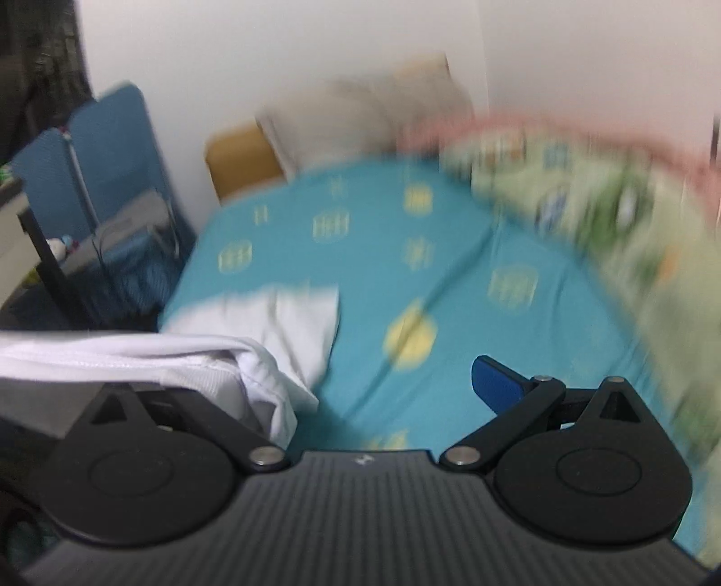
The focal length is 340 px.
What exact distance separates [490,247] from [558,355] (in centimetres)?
24.1

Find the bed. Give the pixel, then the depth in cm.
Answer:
(406, 253), 54.0 cm

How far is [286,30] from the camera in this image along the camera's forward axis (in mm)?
895

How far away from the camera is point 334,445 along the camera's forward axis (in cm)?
27.9

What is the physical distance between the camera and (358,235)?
1.996 ft

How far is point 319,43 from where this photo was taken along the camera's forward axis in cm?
94.4

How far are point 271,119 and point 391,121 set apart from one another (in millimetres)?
374

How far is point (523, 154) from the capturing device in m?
0.605

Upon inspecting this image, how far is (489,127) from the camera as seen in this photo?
2.286ft

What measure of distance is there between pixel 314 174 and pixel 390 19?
0.689 m

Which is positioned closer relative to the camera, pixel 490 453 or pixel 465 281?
pixel 490 453

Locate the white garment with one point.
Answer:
[251,342]

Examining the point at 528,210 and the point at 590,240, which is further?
the point at 528,210

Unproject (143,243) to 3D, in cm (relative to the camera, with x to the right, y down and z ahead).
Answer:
(-63.8, -10.6, 80.9)

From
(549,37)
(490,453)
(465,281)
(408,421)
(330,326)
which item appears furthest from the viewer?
(549,37)

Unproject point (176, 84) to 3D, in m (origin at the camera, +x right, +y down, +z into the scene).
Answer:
(-0.679, -0.702, 0.908)

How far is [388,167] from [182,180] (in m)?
0.801

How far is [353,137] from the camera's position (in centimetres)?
92.6

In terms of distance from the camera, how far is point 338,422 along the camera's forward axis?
0.301 metres

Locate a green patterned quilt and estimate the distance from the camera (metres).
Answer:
(586, 202), 0.453 metres
